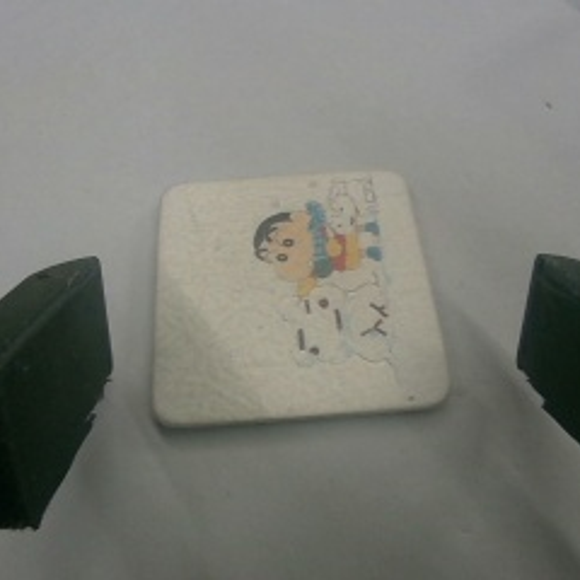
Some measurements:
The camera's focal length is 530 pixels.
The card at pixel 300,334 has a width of 5.5 cm.
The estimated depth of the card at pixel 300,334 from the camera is 10.3 cm.
